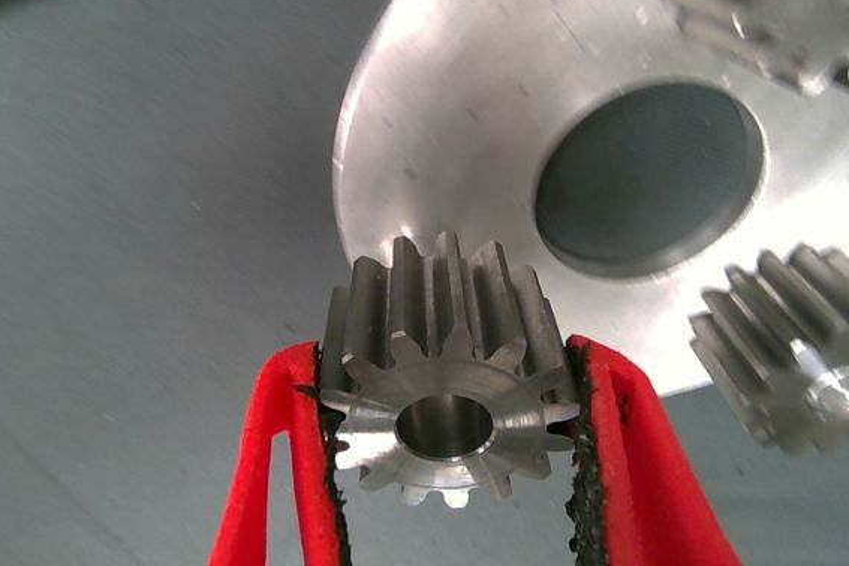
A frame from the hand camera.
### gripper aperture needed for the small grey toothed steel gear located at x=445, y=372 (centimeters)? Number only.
3.6

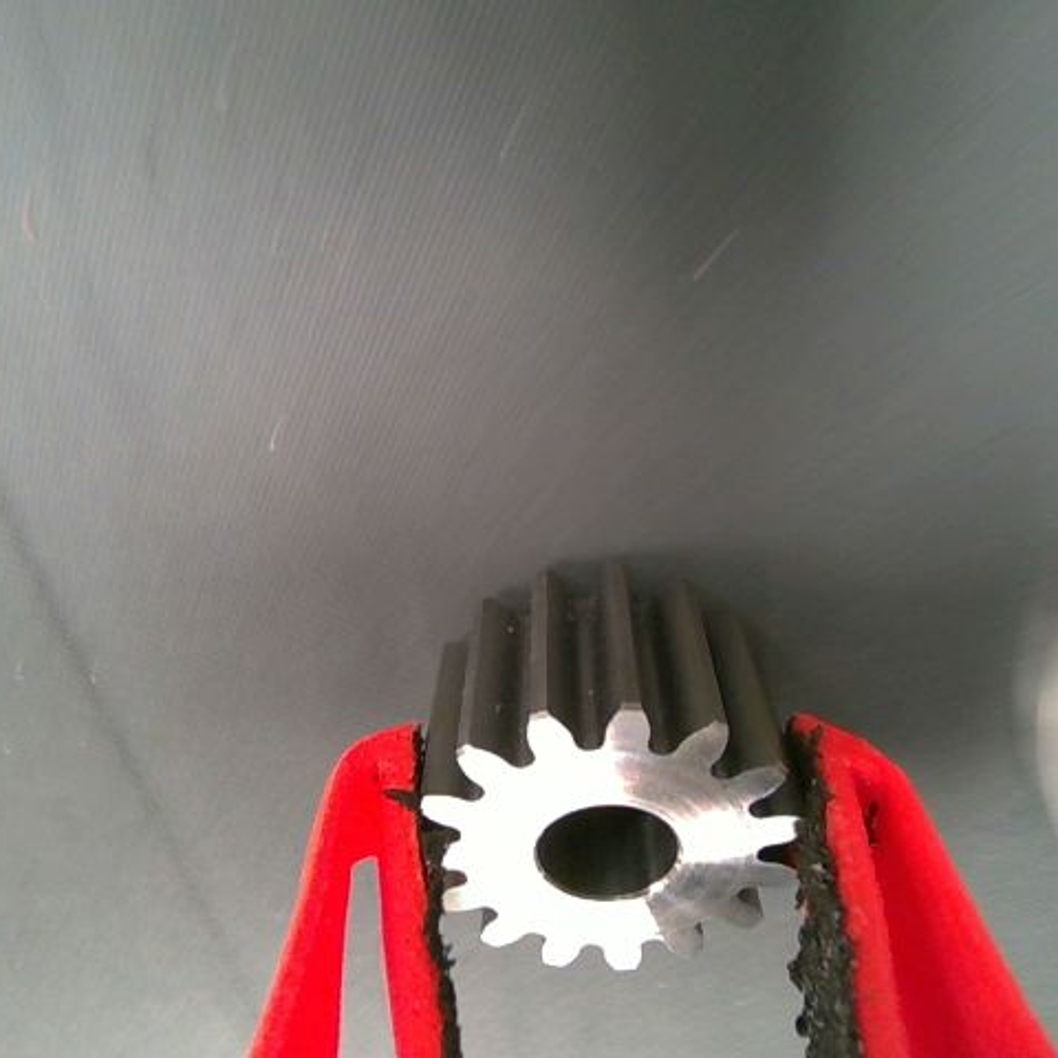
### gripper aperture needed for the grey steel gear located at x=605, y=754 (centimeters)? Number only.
3.6

